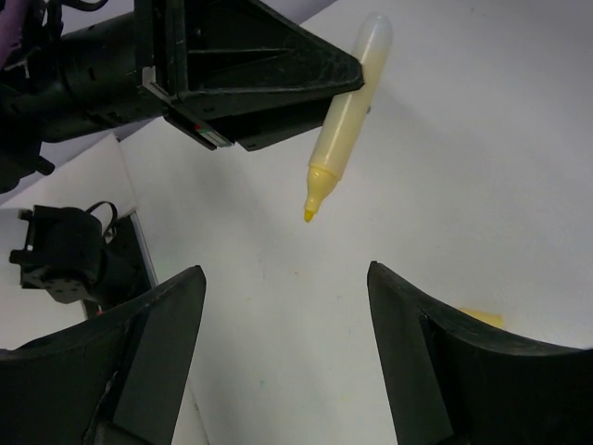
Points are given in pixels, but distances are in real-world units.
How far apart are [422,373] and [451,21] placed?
568 mm

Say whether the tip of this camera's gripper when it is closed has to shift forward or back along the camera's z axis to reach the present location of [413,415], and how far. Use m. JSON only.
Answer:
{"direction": "back", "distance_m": 0.057}

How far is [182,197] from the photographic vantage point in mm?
523

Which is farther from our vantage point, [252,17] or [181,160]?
[181,160]

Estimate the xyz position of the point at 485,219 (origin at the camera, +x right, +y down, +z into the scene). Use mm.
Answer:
(196, -6, 381)

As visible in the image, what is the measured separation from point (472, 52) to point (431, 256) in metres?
0.293

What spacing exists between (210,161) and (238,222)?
0.120 meters

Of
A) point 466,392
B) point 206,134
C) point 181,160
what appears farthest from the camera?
point 181,160

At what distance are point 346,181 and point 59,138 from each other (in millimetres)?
306

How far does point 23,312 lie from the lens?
52.5 centimetres

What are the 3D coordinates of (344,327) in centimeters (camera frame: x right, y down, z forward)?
(4.7, 10.6, 37.8)

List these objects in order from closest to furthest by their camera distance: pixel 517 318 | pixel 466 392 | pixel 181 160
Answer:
pixel 466 392, pixel 517 318, pixel 181 160

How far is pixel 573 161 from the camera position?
379 mm

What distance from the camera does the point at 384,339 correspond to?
4.78 inches

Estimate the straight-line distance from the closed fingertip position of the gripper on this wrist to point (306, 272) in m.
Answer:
0.270

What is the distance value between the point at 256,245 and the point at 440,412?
1.268 ft

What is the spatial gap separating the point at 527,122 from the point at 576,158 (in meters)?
0.066

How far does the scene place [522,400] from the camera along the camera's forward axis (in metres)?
0.052

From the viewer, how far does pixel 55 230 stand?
36.2 centimetres

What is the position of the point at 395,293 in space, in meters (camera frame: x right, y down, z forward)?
(0.029, 0.020, 0.109)

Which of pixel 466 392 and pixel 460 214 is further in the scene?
pixel 460 214

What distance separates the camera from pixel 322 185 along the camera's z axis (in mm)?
168

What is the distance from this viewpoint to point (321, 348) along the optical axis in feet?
1.234

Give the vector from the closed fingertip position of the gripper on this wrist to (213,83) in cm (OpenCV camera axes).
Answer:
(-3.3, -8.3, 1.5)

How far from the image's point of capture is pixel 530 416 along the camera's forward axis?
0.168ft

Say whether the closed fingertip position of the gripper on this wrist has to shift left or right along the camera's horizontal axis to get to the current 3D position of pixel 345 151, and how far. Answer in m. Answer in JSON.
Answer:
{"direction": "right", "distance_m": 0.027}
